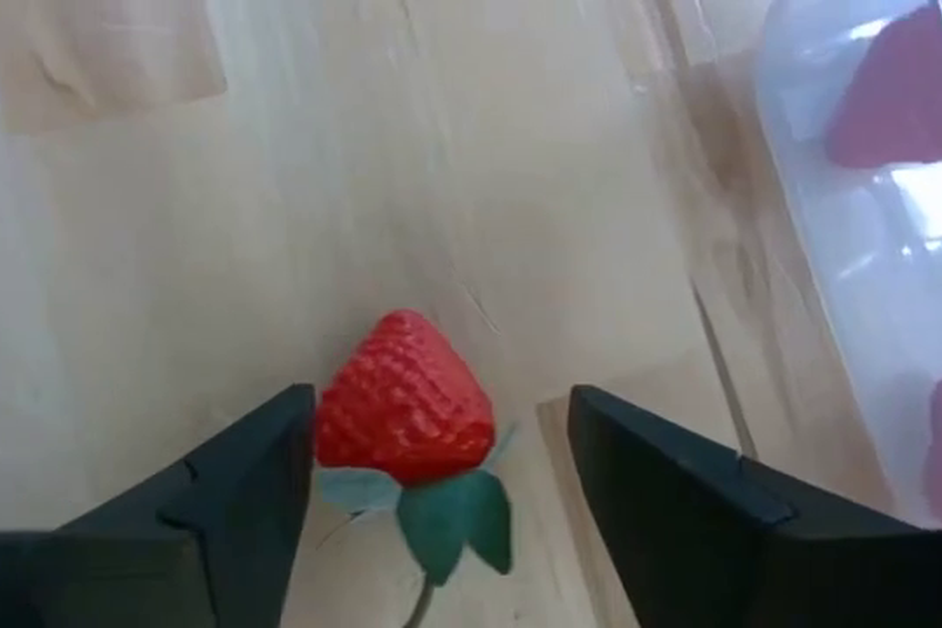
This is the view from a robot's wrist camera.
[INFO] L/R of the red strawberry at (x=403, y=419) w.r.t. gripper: left
